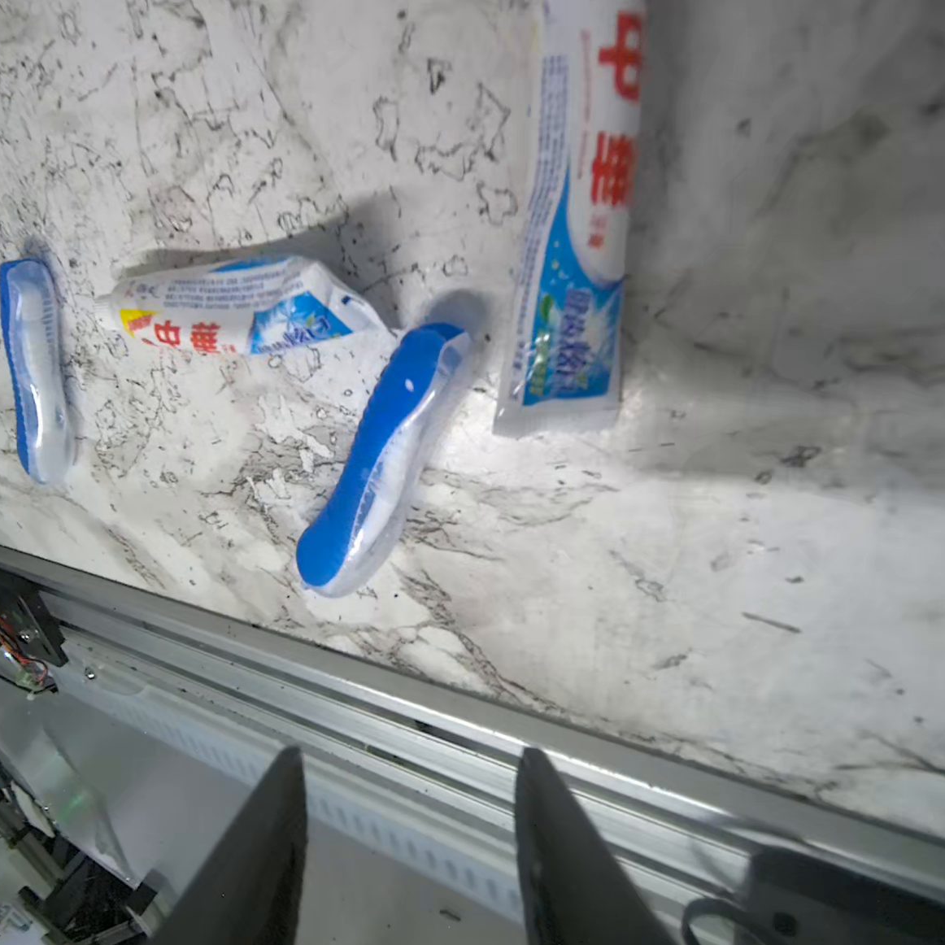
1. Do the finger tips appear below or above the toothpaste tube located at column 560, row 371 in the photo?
below
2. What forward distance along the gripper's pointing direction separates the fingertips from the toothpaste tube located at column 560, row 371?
4.5 cm
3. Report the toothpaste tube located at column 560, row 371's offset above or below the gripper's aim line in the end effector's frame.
up 5.6 cm
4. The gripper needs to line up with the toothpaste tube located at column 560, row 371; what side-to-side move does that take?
right 2.9 cm
